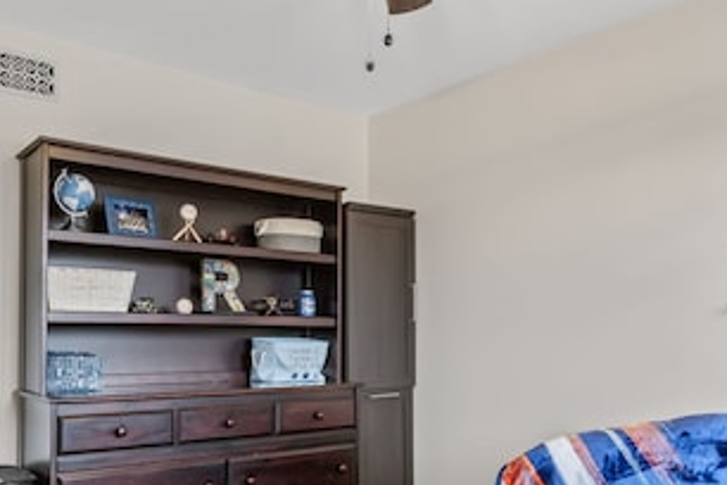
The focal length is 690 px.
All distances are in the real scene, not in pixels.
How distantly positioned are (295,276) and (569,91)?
5.75ft

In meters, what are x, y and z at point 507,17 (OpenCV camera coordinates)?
(0.63, -0.96, 3.23)

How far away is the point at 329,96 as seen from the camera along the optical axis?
167 inches

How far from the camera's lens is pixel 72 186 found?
305cm

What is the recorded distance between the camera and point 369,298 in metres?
3.88

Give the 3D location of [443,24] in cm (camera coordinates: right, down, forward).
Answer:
(35, -95, 329)

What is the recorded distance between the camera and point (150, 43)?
11.5ft

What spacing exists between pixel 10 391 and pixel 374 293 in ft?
6.34

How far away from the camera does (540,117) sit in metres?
3.57

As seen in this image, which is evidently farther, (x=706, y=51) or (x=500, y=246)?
(x=500, y=246)

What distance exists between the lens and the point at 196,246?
10.8ft

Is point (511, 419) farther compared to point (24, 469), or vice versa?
point (511, 419)

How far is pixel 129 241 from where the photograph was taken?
3.10m

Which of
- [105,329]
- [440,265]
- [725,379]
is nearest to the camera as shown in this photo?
[725,379]

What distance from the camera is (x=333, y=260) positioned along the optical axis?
3785 mm

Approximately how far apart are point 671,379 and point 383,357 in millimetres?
1559

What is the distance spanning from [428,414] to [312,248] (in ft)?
3.90

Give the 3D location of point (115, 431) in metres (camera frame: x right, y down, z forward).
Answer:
(-1.03, 0.79, 2.73)

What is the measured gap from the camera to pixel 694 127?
299cm

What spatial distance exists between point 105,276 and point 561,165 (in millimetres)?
2229

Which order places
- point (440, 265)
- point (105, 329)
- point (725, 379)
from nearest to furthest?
point (725, 379) → point (105, 329) → point (440, 265)

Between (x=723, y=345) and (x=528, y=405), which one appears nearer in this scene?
(x=723, y=345)

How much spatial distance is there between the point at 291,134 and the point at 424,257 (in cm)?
109
